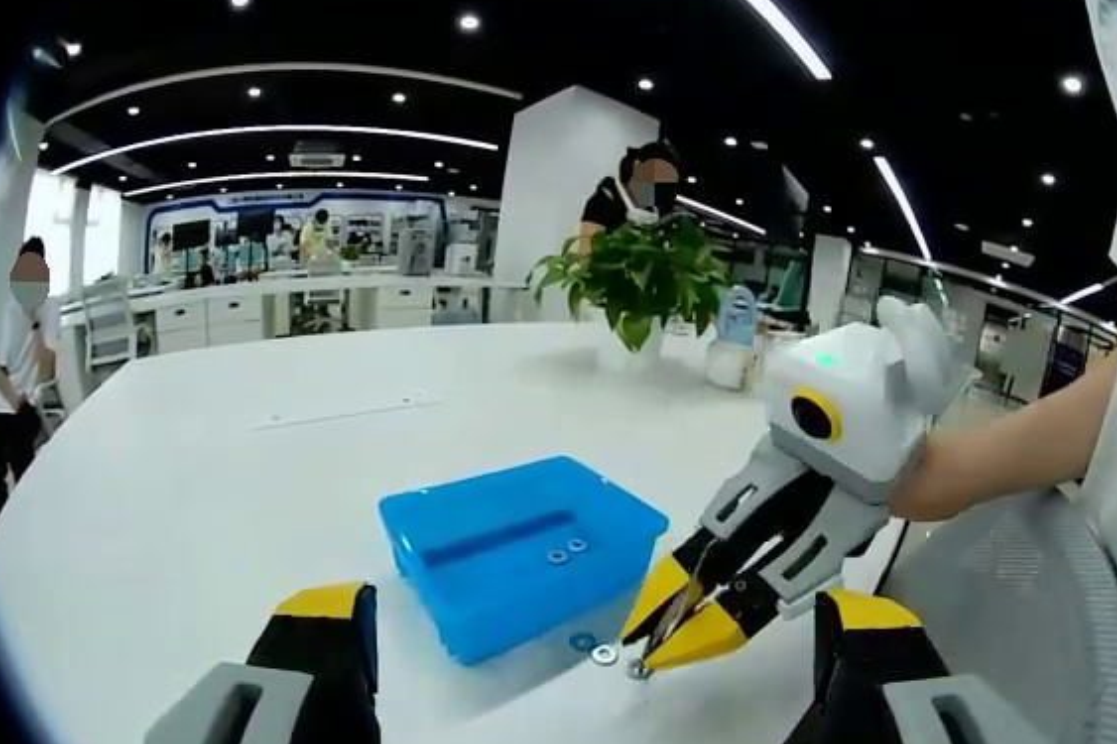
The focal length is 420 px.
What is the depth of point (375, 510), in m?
0.318
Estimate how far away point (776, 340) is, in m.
0.737
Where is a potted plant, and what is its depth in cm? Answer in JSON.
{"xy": [645, 272], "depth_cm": 69.7}
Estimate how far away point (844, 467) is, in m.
0.160
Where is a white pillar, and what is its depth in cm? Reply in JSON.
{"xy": [570, 141], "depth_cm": 263.6}
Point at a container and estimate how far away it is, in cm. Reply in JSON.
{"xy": [479, 538], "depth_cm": 30.1}
